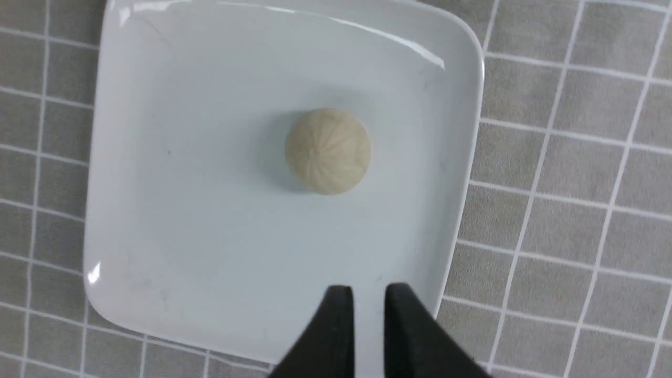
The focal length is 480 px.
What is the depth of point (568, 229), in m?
0.30
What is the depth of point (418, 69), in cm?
29.3
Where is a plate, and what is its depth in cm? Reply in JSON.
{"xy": [368, 294], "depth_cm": 32.2}
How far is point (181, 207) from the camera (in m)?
0.33
